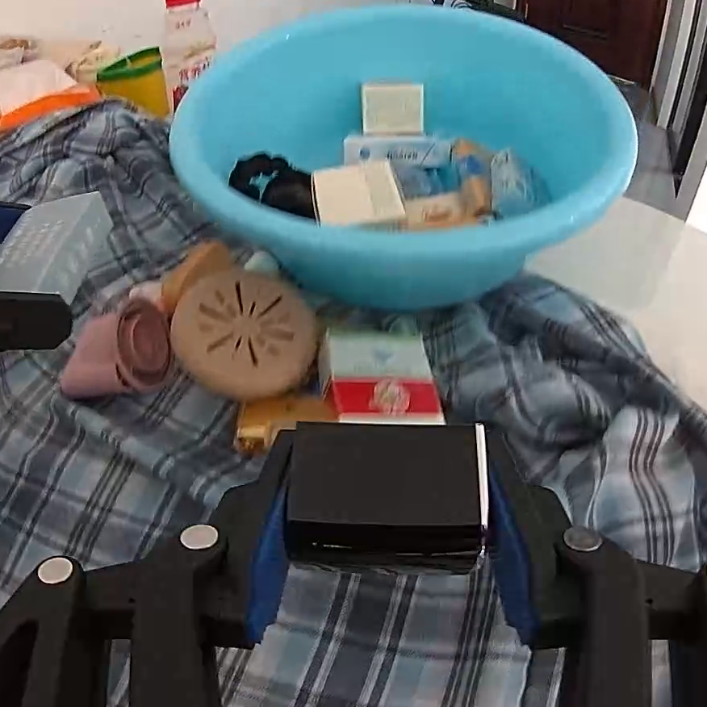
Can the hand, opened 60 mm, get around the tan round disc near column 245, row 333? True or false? False
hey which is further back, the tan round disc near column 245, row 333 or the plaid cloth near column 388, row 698 Of the tan round disc near column 245, row 333 and the plaid cloth near column 388, row 698, the more distant from the viewpoint is the tan round disc.
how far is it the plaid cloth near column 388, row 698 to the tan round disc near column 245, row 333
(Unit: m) The estimated distance from the tan round disc near column 245, row 333 to the plaid cloth near column 388, row 698 is 0.196 m.
